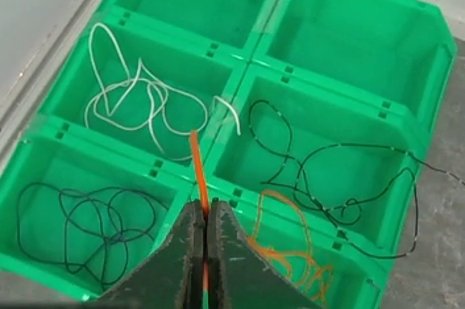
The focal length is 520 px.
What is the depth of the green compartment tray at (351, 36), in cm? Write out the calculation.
Physical size ≈ 18.2 cm
Opposite edges: (278, 4), (447, 80)
Size in pixels = √((447 - 278)² + (80 - 4)²) = 185 px
Distance = focal length × physical size / size in pixels = 520 × 18.2 / 185 = 51.2 cm
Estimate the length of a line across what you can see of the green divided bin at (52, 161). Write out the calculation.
Physical size ≈ 11.7 cm
Opposite edges: (48, 285), (104, 151)
Size in pixels = √((104 - 48)² + (285 - 151)²) = 145 px
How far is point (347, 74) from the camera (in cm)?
54.1
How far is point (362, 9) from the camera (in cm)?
50.9
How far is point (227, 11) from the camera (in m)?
0.57
